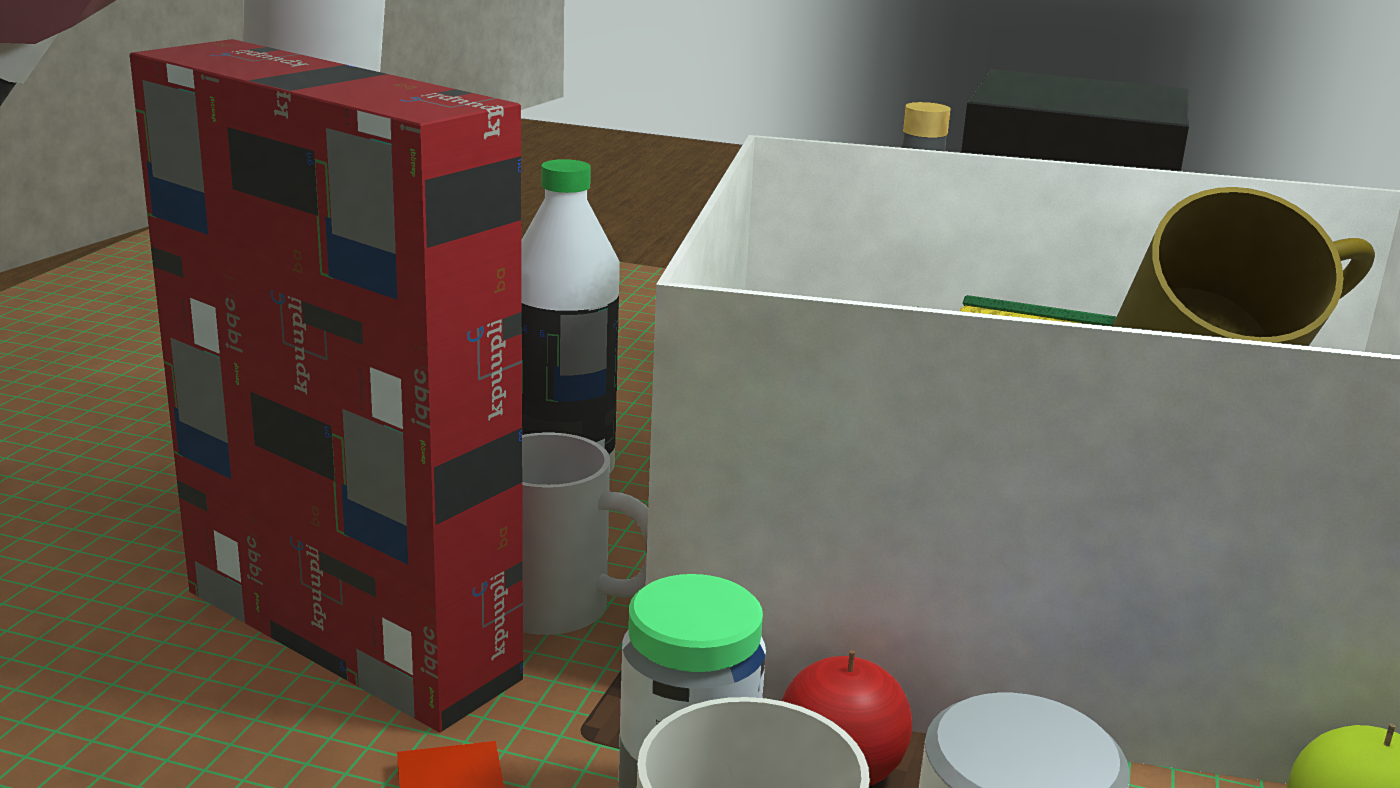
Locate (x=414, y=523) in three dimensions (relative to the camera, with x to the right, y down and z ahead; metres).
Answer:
(-0.130, 0.059, 0.658)

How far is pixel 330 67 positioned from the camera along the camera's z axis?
67.2 centimetres

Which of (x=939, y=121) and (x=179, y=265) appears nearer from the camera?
(x=179, y=265)

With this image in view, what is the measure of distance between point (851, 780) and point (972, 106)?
3031 millimetres

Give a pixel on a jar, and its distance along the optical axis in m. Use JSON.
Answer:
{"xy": [685, 654], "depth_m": 0.583}

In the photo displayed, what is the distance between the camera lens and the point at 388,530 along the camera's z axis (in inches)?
26.45

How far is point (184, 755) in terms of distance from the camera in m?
0.673

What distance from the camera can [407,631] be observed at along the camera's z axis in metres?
0.687

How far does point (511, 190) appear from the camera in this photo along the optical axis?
63.1 centimetres

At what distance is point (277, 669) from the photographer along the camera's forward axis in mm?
739

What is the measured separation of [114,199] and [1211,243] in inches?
153.29

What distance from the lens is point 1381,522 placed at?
631 mm

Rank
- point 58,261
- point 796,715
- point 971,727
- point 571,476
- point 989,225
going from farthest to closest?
1. point 58,261
2. point 989,225
3. point 571,476
4. point 796,715
5. point 971,727

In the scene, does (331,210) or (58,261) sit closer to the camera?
(331,210)

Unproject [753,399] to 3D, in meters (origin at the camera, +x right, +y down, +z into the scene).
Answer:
(0.024, 0.003, 0.660)

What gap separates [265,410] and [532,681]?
19.1 cm

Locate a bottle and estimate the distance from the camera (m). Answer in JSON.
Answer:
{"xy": [569, 313], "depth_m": 0.891}

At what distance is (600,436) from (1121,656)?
381mm

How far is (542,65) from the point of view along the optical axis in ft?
19.310
